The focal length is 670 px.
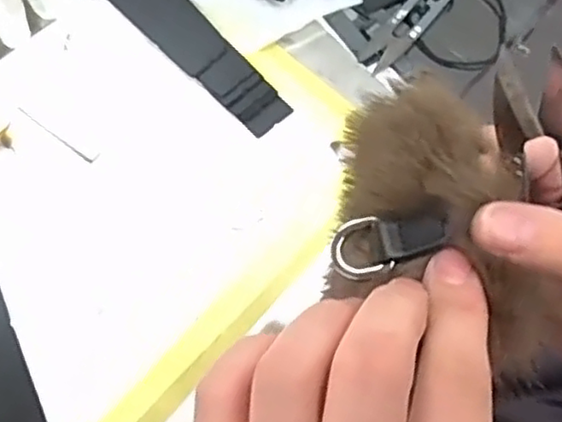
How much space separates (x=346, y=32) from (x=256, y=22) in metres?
0.059

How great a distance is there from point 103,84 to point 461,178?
272 millimetres

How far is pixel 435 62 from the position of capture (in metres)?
0.431

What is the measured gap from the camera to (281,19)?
42.1 cm

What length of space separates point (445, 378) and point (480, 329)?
0.064ft

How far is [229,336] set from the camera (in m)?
0.359

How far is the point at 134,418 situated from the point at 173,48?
216 mm

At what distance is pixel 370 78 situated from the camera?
42.3cm

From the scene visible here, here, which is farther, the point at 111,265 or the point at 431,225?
the point at 111,265

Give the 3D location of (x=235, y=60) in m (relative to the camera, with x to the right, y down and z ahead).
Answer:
(-0.028, -0.094, 0.411)

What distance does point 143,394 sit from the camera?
1.122 ft

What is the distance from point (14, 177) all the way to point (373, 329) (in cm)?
28.6

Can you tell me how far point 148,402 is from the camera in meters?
0.341

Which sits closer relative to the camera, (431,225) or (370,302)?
(370,302)

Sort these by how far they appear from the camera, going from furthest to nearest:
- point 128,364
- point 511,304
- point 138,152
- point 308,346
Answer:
point 138,152
point 128,364
point 511,304
point 308,346

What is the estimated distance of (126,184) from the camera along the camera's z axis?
14.97 inches

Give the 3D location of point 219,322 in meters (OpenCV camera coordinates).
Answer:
(-0.033, 0.059, 0.358)

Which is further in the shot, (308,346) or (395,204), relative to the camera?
(395,204)

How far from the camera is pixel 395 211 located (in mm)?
197

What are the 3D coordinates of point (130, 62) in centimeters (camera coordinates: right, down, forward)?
(-9.3, -9.1, 40.5)

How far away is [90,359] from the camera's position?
13.56 inches

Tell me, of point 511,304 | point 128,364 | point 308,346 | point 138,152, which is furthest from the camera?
point 138,152
